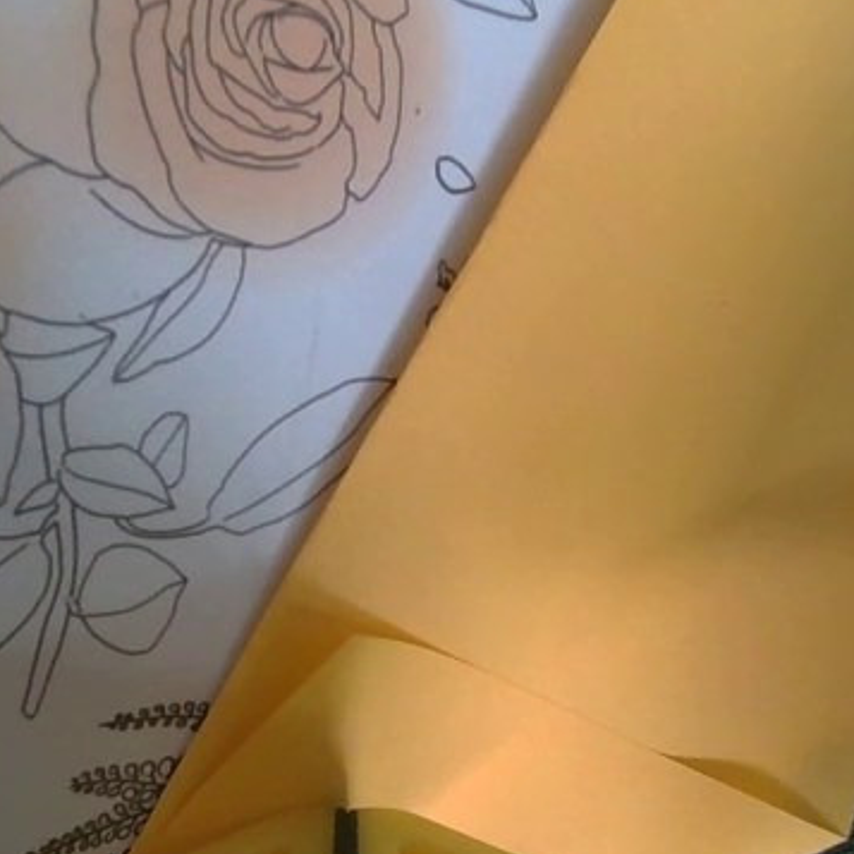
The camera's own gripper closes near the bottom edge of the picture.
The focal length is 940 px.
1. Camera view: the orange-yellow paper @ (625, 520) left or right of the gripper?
I'm going with right.
